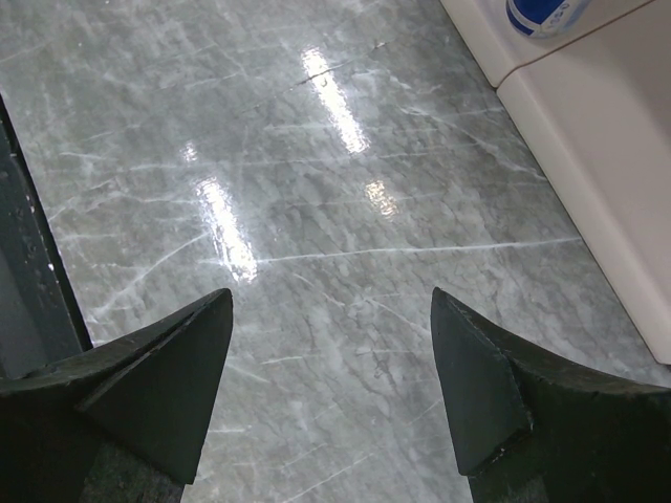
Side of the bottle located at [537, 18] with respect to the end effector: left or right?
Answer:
right
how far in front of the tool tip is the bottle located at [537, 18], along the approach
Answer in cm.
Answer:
21.6 cm
